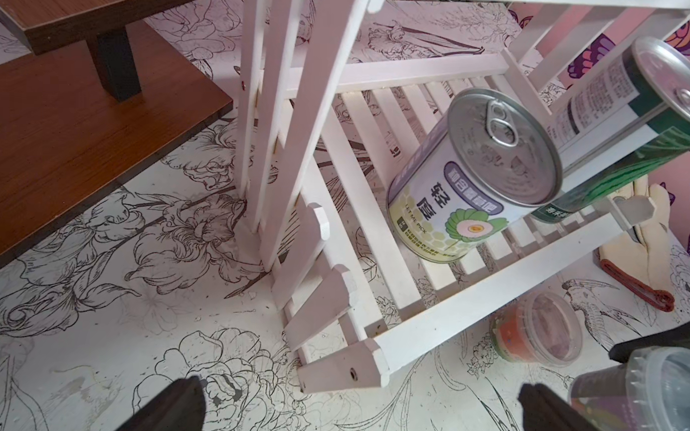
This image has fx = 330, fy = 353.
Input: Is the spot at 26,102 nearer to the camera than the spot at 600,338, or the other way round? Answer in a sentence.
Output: Looking at the spot at 600,338 and the spot at 26,102, the camera sits closer to the spot at 26,102.
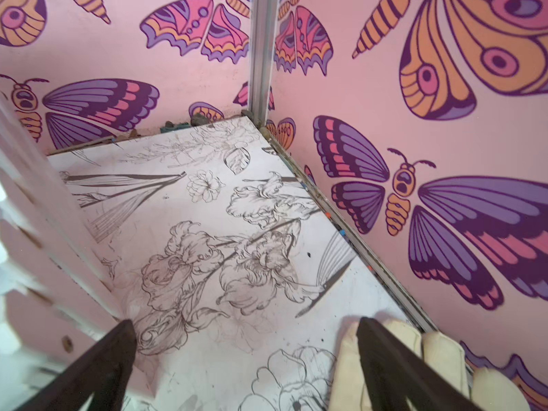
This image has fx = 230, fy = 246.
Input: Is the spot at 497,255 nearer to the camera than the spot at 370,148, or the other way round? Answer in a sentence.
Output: Looking at the spot at 370,148 and the spot at 497,255, the camera sits closer to the spot at 497,255.
